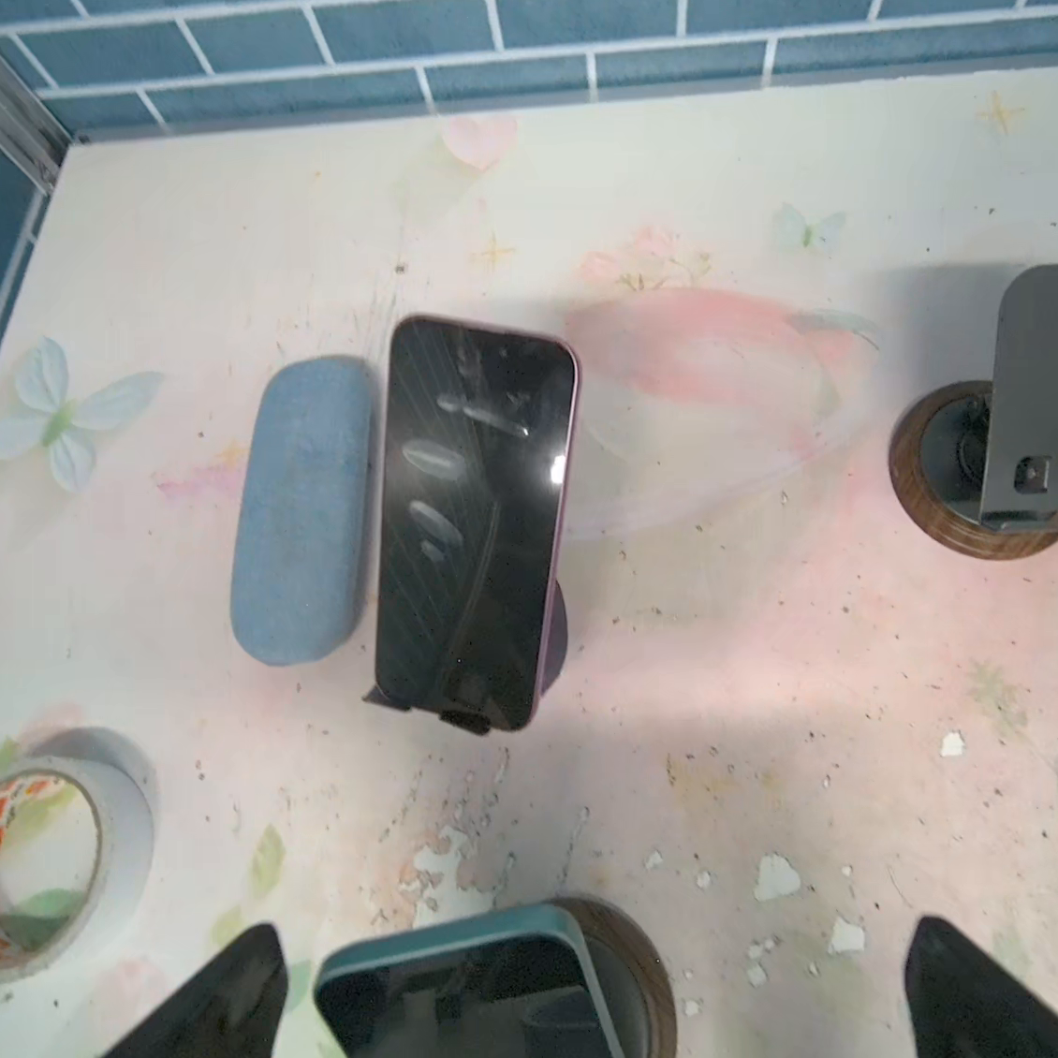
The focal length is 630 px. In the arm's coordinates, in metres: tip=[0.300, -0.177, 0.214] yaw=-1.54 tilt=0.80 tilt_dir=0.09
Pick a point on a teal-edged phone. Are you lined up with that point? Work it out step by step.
Teal-edged phone: at (484, 1010)
Spot straight below the gripper: (612, 858)
Gap right in the image ≈ -0.032 m
Gap up in the image ≈ -0.027 m
Image right, in the arm's axes = (cos(yaw), sin(yaw)) = (cos(-1.54), sin(-1.54)) = (0.031, -1.000)
Image up, in the arm's axes = (-sin(yaw), cos(yaw)) = (1.000, 0.031)
Move = gap right × image right + gap up × image up = -0.032 × (0.031, -1.000) + (-0.027) × (1.000, 0.031) = (-0.028, 0.031) m
New position = tip + move = (0.300, -0.177) + (-0.028, 0.031) = (0.272, -0.146) m
Length of the move = √((-0.028)² + 0.031²) = 0.042 m
Lined up (within 0.02 m)? 0.042 ≥ 0.02, so no
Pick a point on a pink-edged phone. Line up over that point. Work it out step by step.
Pink-edged phone: at (475, 525)
Spot straight below the gripper: (612, 858)
Gap right in the image ≈ -0.048 m
Gap up in the image ≈ 0.116 m
Image right, in the arm's axes = (cos(yaw), sin(yaw)) = (cos(-1.54), sin(-1.54)) = (0.031, -1.000)
Image up, in the arm's axes = (-sin(yaw), cos(yaw)) = (1.000, 0.031)
Move = gap right × image right + gap up × image up = -0.048 × (0.031, -1.000) + 0.116 × (1.000, 0.031) = (0.115, 0.052) m
New position = tip + move = (0.300, -0.177) + (0.115, 0.052) = (0.415, -0.125) m
Length of the move = √(0.115² + 0.052²) = 0.126 m
Lined up before the move (within 0.02 m)? 0.126 ≥ 0.02, so no
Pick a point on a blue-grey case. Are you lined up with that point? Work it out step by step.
Blue-grey case: at (303, 509)
Spot straight below the gripper: (612, 858)
Gap right in the image ≈ -0.156 m
Gap up in the image ≈ 0.158 m
Image right, in the arm's axes = (cos(yaw), sin(yaw)) = (cos(-1.54), sin(-1.54)) = (0.031, -1.000)
Image up, in the arm's axes = (-sin(yaw), cos(yaw)) = (1.000, 0.031)
Move = gap right × image right + gap up × image up = -0.156 × (0.031, -1.000) + 0.158 × (1.000, 0.031) = (0.153, 0.161) m
New position = tip + move = (0.300, -0.177) + (0.153, 0.161) = (0.453, -0.016) m
Length of the move = √(0.153² + 0.161²) = 0.222 m
Lined up (within 0.02 m)? 0.222 ≥ 0.02, so no
